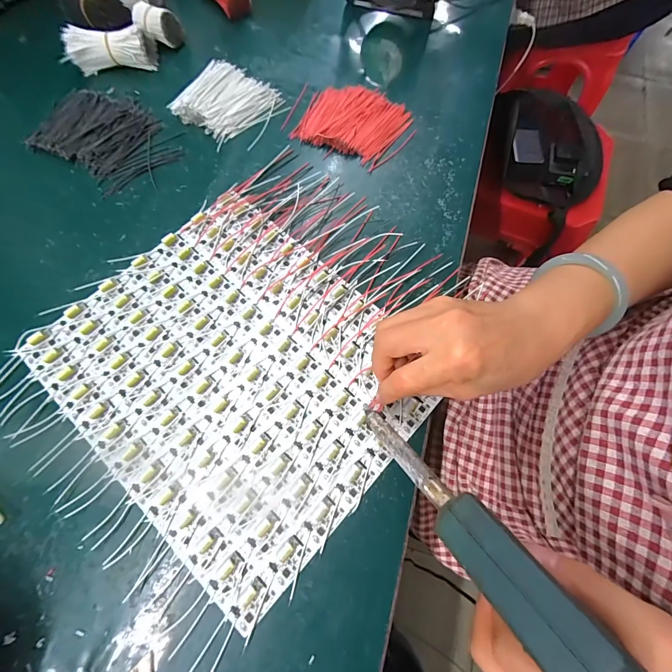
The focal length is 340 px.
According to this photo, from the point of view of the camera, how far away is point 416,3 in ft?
1.448

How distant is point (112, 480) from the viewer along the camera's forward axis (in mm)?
259

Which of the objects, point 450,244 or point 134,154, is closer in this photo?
point 450,244

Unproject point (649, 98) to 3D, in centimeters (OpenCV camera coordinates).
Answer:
(133.3, -101.0, 146.0)

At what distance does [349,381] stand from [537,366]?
0.451 feet

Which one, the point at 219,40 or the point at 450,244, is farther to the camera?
the point at 219,40

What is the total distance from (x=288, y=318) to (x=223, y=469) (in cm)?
13.3

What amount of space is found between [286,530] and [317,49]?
52.8 cm

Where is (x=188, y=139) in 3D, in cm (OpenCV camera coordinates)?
(-16.5, -22.0, 38.3)

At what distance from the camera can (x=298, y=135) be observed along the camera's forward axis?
0.383 m

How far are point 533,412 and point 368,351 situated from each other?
171 millimetres

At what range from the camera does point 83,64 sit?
1.316 ft

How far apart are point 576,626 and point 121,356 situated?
1.073 feet

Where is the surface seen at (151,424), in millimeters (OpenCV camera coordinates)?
(-147, 70, 273)

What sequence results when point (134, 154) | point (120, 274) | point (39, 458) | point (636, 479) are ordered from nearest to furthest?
point (636, 479)
point (39, 458)
point (120, 274)
point (134, 154)

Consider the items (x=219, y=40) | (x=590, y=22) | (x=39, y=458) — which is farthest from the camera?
(x=590, y=22)

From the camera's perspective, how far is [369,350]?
0.298m

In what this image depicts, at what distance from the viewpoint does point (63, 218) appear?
0.343 m

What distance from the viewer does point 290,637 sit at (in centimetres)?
23.3

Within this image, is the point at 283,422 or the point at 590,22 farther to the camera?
the point at 590,22

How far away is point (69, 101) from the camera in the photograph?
0.382m

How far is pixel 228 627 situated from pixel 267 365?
0.182 m

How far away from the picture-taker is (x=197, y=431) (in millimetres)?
273
